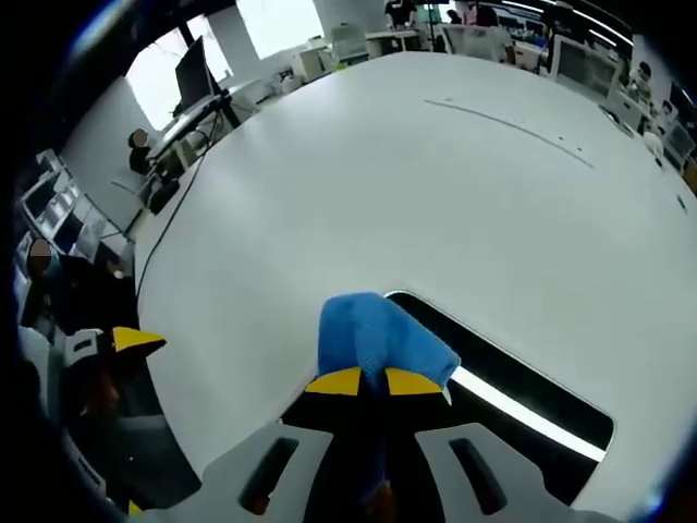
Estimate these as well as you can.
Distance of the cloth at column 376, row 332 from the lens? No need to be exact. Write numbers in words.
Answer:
twelve centimetres
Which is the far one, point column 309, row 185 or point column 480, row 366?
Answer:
point column 309, row 185
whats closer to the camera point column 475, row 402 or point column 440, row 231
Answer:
point column 475, row 402
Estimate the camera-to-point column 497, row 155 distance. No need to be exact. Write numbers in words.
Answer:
twenty-one centimetres
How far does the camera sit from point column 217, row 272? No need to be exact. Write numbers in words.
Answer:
twenty-one centimetres
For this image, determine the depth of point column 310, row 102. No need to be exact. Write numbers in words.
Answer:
forty-two centimetres
